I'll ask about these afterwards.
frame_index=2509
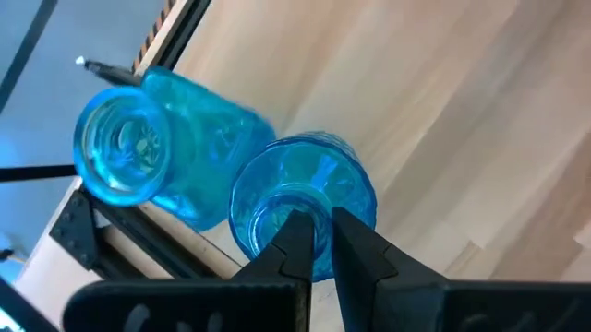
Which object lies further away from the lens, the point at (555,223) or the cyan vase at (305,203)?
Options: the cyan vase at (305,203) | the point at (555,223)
the point at (555,223)
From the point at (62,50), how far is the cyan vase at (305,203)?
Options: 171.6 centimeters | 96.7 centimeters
171.6 centimeters
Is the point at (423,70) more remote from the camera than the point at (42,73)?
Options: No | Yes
No
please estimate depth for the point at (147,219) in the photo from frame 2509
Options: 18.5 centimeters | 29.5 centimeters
29.5 centimeters
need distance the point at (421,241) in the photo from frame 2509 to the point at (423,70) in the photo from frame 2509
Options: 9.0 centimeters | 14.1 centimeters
14.1 centimeters
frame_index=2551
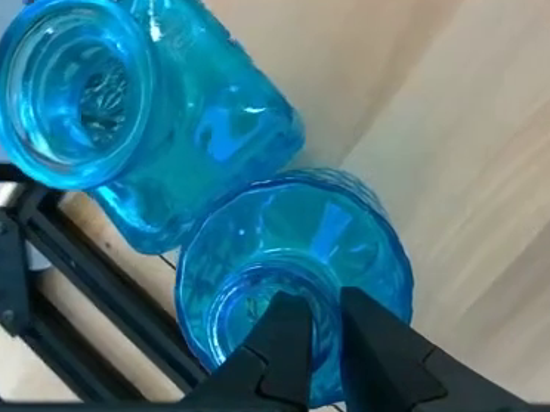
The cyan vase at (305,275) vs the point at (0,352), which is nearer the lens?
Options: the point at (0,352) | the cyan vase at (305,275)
the cyan vase at (305,275)
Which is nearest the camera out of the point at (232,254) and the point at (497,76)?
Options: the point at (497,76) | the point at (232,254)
the point at (232,254)
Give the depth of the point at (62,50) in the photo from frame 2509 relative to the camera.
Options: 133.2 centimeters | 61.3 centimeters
133.2 centimeters
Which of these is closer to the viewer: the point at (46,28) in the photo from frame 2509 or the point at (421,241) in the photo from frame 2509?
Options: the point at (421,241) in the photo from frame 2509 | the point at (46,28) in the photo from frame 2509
the point at (421,241) in the photo from frame 2509
